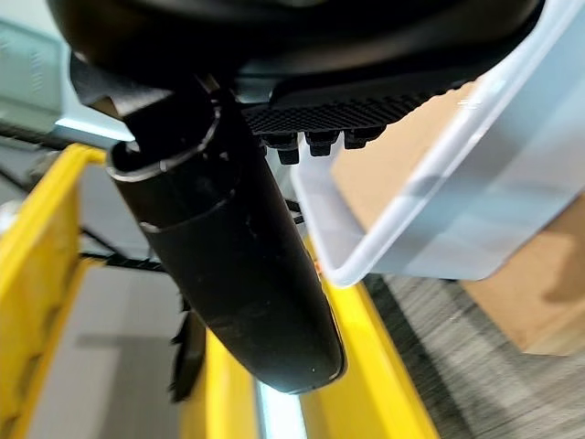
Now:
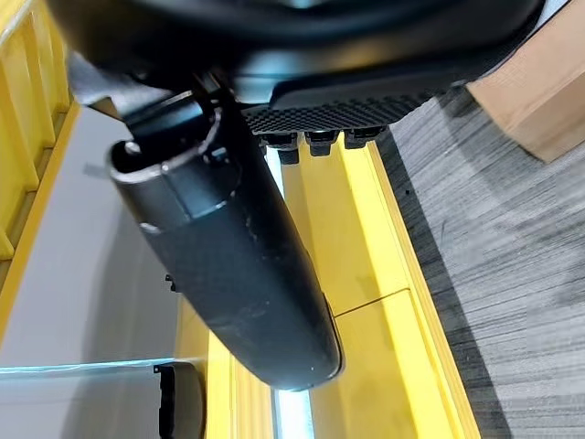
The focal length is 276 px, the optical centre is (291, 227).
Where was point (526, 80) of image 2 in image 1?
[534, 281]
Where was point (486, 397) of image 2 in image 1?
out of view
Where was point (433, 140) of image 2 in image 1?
[438, 297]
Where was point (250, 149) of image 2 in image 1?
on the gripper
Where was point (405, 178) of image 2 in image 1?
[416, 336]
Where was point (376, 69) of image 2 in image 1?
on the gripper
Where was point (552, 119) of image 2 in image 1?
[580, 330]
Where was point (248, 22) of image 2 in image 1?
on the gripper
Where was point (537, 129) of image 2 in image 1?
[564, 338]
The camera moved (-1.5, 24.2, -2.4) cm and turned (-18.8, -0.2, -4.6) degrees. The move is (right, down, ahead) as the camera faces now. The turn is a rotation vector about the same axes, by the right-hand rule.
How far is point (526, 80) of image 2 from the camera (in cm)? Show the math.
In image 1: (534, 281)
Lens distortion: small
Without the rotation = (534, 281) rotated by (18.8, 0.2, 4.6) degrees = (529, 209)
Shift in y = 209 − 80 = 129 px
Pixels from centre = 209 − 227 = -18 px
Depth = (focal length × move down − pixels from centre × move ahead) / shift = (276 × 24.2 − (-18) × (-2.4)) / 129 = (6679.2 − 43.2) / 129 = 6636 / 129 = 51.4 cm
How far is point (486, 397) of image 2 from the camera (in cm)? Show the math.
In image 1: out of view, so can't triangulate
Depth ≈ 64.4 cm
